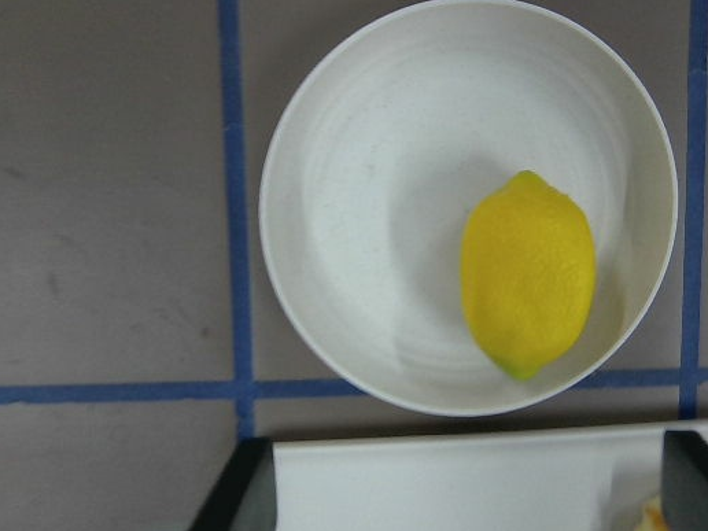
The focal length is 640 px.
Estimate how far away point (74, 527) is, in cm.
33.8
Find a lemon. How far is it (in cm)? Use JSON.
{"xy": [528, 266], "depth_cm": 27.1}
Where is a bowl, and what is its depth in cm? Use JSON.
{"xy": [458, 93], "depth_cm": 31.5}
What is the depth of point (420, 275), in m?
0.33
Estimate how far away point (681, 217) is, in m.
0.33
